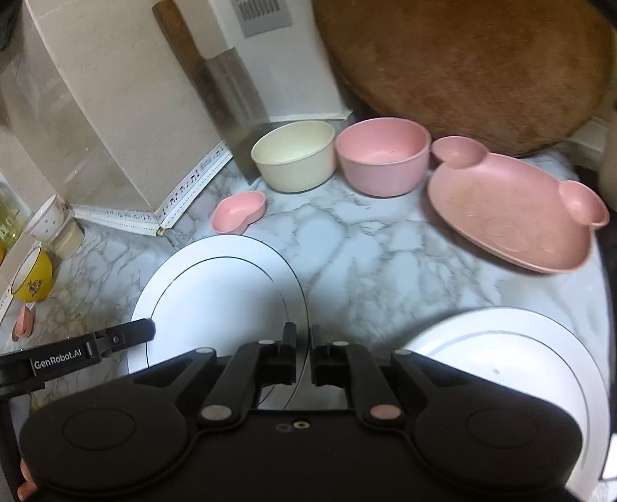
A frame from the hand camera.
<question>How far are the surface at (469, 126) and the surface at (248, 91) from each other?</question>
<answer>Around 12.3 inches.</answer>
<question>What distance separates the surface at (325, 422) from the camera?</question>
<answer>Somewhere near 2.2 inches.</answer>
<question>Find the distance between the surface at (279, 353) and the camera.</question>
<answer>Maybe 4.0 inches.</answer>
